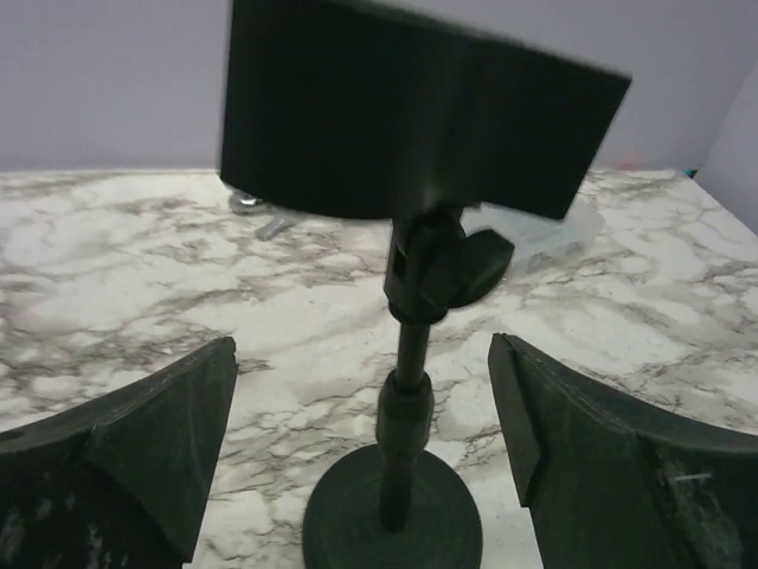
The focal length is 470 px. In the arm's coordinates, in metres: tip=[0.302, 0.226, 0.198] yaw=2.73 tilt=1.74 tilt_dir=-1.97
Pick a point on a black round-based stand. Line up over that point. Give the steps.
Black round-based stand: at (346, 536)
Going straight down, the gripper lands at: (361, 558)
Offset right in the image ≈ -0.009 m
Offset up in the image ≈ 0.011 m
Image right, in the arm's axes = (cos(yaw), sin(yaw)) = (cos(2.73), sin(2.73)) = (-0.916, 0.400)
Image up, in the arm's axes = (-sin(yaw), cos(yaw)) = (-0.400, -0.916)
Move = offset right × image right + offset up × image up = -0.009 × (-0.916, 0.400) + 0.011 × (-0.400, -0.916) = (0.004, -0.014) m
Target = tip + move = (0.302, 0.226) + (0.004, -0.014) = (0.306, 0.212) m
Length of the move = √(0.004² + (-0.014)²) = 0.015 m
Lined up before the move (within 0.02 m)? 0.015 < 0.02, so yes
